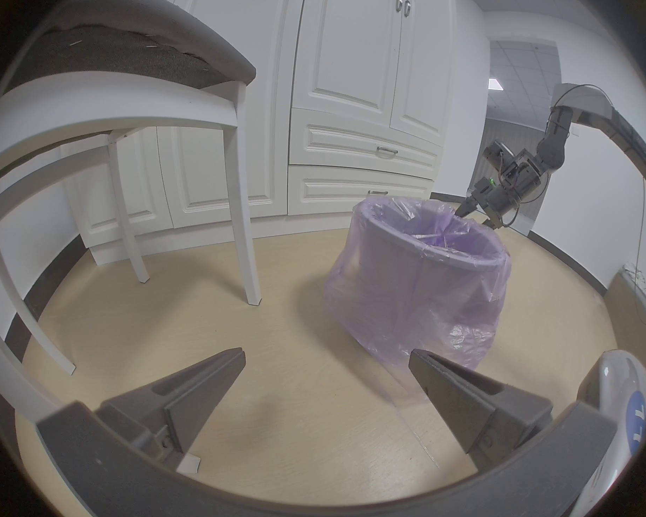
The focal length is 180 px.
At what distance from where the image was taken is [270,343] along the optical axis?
31.7 centimetres

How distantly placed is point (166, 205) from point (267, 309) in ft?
1.559

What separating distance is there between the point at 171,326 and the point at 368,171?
808mm

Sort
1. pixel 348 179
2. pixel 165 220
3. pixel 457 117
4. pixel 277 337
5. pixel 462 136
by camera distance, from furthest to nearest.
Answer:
1. pixel 462 136
2. pixel 457 117
3. pixel 348 179
4. pixel 165 220
5. pixel 277 337

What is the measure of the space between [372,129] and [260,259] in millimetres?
621

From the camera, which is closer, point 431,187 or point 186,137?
point 186,137

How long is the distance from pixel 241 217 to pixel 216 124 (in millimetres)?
147

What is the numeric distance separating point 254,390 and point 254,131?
2.101 ft

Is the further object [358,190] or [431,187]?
[431,187]

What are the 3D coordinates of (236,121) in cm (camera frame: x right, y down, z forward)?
(-12.2, -19.3, 20.4)

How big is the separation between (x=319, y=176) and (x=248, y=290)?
0.469 metres

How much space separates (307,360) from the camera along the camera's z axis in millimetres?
296

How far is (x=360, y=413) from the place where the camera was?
0.222 metres

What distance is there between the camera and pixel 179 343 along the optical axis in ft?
0.915

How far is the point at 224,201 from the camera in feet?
1.774

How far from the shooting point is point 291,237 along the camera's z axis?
0.696 m

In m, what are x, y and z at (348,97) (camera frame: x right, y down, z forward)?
(0.085, -0.554, 0.497)

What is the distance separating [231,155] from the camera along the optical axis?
0.762 feet

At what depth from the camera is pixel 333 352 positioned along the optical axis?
313mm

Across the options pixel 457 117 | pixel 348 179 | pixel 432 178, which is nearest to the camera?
pixel 348 179

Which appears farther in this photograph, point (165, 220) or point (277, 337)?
point (165, 220)

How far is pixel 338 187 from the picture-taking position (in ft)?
2.238

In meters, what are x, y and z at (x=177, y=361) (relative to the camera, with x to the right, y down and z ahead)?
(-0.267, 0.187, 0.248)
